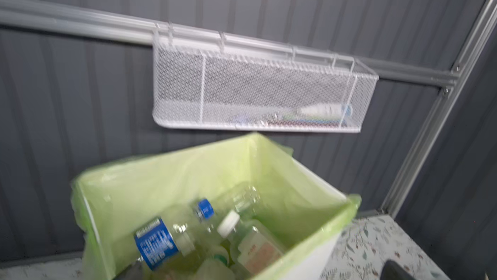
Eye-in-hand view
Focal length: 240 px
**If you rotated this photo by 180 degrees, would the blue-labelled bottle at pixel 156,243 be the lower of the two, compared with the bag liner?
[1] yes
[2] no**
[2]

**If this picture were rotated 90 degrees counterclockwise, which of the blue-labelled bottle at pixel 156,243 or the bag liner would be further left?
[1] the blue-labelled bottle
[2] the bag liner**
[2]

